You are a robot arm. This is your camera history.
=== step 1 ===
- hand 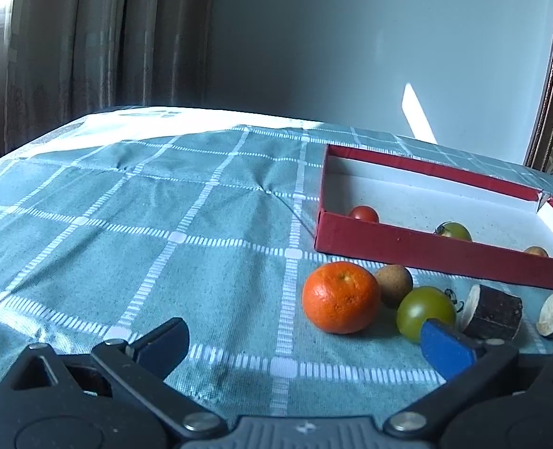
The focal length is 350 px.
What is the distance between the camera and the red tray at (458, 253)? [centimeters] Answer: 24.1 centimetres
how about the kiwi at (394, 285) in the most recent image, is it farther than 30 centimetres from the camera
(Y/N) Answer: N
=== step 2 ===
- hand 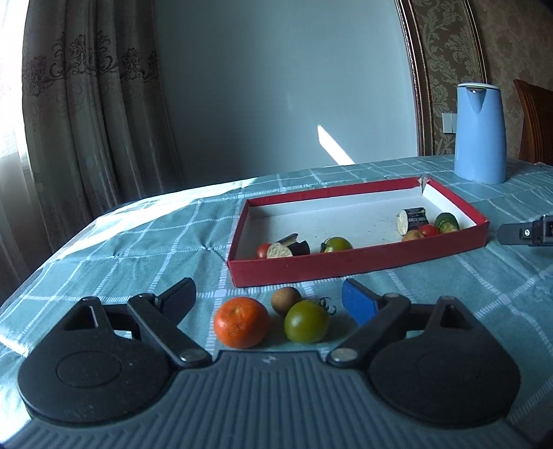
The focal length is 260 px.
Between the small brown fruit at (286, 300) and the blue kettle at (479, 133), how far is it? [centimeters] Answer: 55.4 centimetres
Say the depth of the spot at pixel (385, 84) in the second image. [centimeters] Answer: 94.1 centimetres
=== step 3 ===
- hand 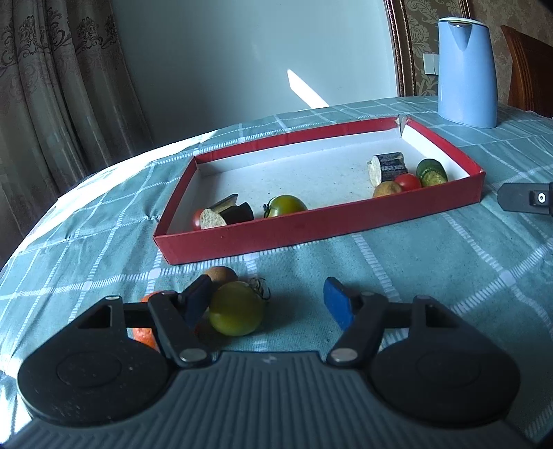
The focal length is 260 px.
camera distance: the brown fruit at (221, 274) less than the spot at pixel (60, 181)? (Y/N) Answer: Y
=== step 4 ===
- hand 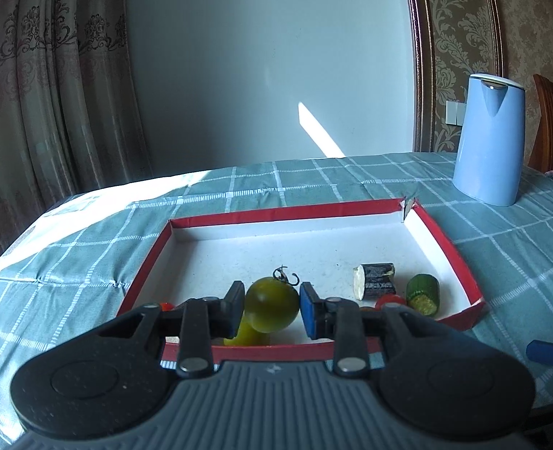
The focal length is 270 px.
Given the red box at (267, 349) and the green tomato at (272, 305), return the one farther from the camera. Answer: The red box
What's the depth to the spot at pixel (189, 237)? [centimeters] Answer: 33.6 centimetres
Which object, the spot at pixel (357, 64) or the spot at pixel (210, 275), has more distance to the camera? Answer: The spot at pixel (357, 64)
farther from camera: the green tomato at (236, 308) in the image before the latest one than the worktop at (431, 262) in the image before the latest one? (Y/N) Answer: N
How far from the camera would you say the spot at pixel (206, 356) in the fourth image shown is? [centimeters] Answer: 6.4 centimetres
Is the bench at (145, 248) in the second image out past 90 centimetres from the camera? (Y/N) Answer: N
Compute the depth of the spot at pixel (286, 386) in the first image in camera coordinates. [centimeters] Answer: 15.5 centimetres
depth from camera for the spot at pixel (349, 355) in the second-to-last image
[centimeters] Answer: 5.9 centimetres
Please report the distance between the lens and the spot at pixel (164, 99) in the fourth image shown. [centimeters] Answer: 104.9 centimetres
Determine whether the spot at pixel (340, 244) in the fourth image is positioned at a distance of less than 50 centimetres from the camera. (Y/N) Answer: Y
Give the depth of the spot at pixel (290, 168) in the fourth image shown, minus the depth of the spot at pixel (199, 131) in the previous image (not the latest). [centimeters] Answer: -61.1 centimetres
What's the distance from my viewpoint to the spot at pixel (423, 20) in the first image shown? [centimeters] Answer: 93.9 centimetres
